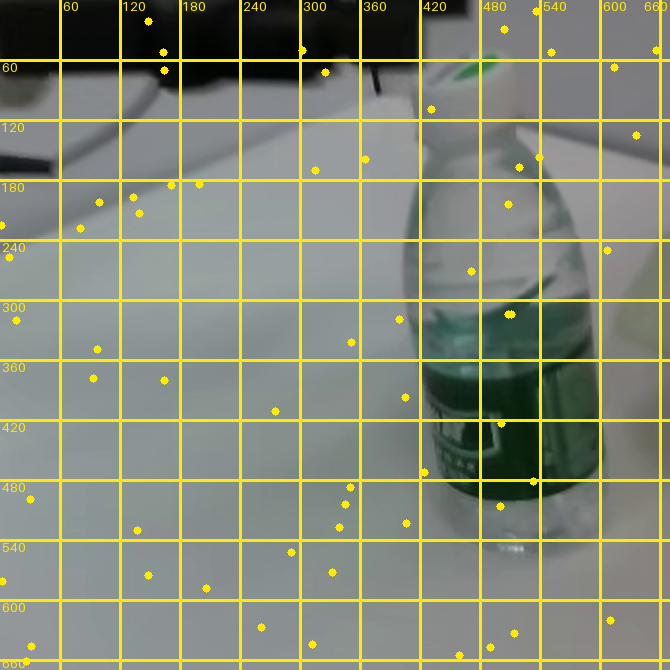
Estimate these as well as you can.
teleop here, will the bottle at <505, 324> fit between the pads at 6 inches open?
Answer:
Yes.
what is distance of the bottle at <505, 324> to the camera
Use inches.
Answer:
About 15.3 inches.
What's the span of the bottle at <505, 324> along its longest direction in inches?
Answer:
About 7.1 inches.
